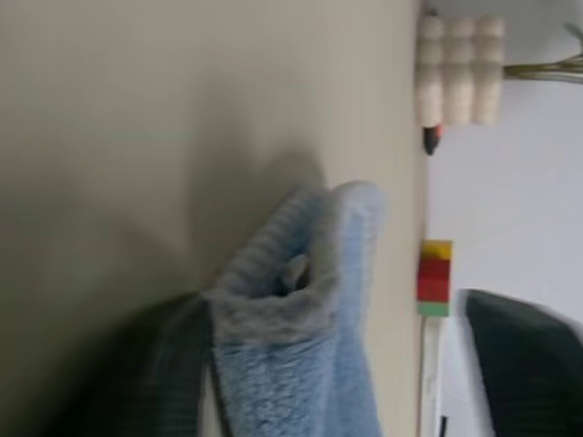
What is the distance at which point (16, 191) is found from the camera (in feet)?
0.217

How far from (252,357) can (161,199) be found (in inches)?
1.21

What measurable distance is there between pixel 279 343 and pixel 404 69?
40.7 cm

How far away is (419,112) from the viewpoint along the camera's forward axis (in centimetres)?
57.4

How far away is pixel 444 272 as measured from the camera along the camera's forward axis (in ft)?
2.202

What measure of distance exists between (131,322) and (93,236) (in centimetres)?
1.5

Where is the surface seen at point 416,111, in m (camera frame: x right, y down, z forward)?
(0.127, -0.108, 0.572)

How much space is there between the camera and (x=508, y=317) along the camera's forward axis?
0.087 m

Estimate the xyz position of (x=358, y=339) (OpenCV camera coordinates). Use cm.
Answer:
(2.0, 3.7, 16.6)

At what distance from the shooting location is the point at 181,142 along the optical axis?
3.66 inches

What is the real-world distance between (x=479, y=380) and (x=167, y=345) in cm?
5.2

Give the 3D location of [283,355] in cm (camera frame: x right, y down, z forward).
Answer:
(-0.1, 2.3, 9.3)

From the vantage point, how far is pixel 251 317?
0.312ft

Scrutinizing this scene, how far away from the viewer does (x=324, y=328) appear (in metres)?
0.094

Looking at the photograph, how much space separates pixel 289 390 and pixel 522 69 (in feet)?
1.802

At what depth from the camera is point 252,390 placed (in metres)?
0.095

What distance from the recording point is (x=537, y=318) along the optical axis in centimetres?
8.4
